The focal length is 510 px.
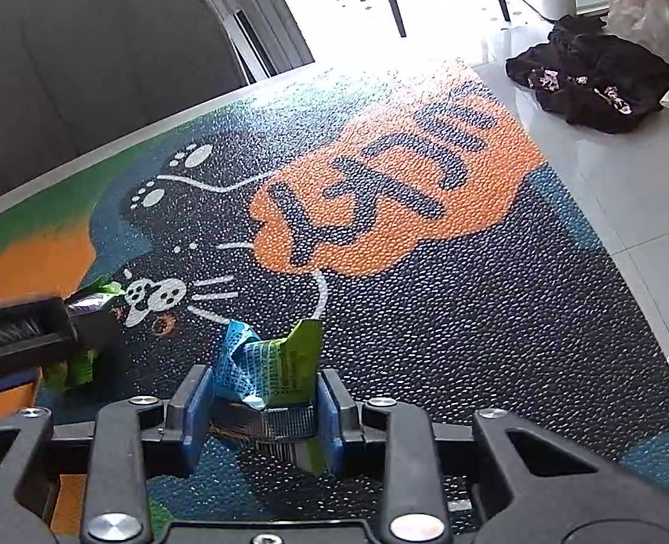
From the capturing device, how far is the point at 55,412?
22.1 cm

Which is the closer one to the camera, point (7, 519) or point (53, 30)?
point (7, 519)

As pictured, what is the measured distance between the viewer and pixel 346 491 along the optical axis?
16.7 centimetres

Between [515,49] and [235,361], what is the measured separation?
167.1 cm

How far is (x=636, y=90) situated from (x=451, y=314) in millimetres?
1380

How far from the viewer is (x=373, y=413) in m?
0.103

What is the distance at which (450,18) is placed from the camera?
172.0 cm

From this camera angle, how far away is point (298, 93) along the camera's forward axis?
0.321 metres

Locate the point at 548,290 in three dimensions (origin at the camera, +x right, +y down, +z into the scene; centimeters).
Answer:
(8.4, 0.8, 19.0)

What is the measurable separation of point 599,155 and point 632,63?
1.228ft

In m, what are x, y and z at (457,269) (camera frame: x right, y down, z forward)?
(0.051, -0.001, 0.208)

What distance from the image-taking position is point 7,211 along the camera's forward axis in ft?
1.191

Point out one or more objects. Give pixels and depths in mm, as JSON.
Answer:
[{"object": "blue-green foil snack packet", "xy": [272, 363], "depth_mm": 131}]

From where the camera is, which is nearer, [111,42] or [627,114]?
[111,42]

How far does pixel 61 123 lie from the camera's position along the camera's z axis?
20.87 inches

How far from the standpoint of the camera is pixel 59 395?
227mm

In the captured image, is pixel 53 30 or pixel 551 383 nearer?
pixel 551 383

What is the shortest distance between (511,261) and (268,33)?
105.2 centimetres
